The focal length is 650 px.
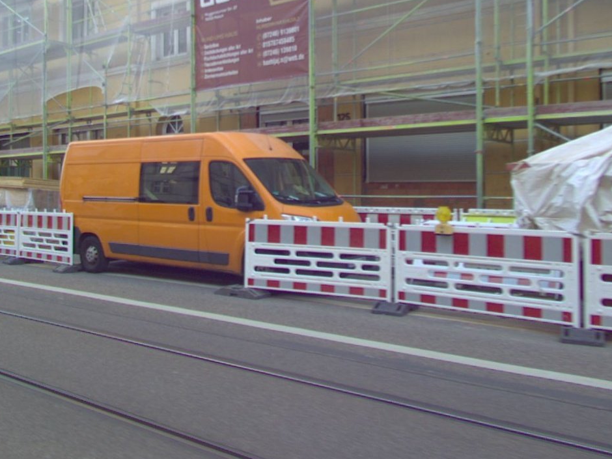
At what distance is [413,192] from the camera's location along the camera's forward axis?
13.0 m

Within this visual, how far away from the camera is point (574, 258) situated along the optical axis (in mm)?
7080

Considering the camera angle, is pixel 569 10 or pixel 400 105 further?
pixel 400 105

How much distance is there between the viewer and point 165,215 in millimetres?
10376

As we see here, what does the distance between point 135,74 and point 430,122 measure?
949cm

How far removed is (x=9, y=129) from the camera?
63.5 feet

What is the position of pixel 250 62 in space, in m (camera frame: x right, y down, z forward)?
(-1.11, -3.23, 12.72)

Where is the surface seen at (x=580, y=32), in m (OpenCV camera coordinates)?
(4.47, -3.17, 11.11)

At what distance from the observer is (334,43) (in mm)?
12330

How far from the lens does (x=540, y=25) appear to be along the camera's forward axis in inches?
448

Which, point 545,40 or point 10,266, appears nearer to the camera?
point 545,40

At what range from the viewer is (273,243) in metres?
8.98

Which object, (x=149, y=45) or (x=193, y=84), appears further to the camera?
(x=149, y=45)

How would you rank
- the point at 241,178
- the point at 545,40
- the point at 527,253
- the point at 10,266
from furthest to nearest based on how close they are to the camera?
the point at 10,266 > the point at 545,40 > the point at 241,178 > the point at 527,253

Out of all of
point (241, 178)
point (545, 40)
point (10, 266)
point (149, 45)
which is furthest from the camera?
point (149, 45)

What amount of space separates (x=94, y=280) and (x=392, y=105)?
668 centimetres

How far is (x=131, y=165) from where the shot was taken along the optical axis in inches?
426

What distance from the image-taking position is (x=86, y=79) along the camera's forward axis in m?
15.9

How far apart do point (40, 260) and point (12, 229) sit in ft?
4.43

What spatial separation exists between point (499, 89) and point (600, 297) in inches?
137

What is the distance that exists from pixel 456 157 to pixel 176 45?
6.39 metres

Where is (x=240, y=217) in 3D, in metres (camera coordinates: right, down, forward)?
(-0.97, -0.17, 9.53)

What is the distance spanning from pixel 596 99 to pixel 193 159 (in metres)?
5.83
